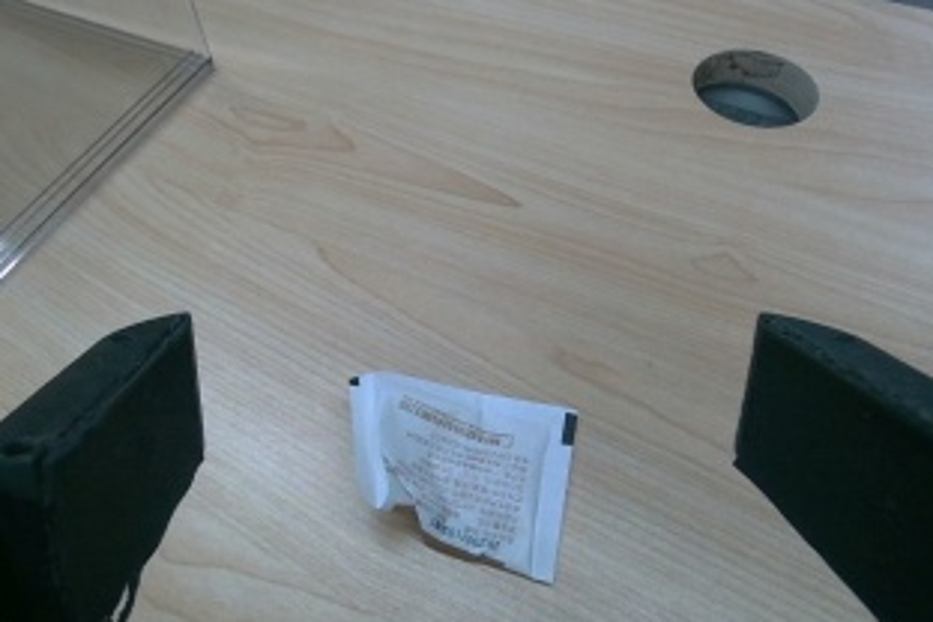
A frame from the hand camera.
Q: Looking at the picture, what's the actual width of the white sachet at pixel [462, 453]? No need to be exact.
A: 6 cm.
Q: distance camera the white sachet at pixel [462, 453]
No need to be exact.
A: 18 cm.
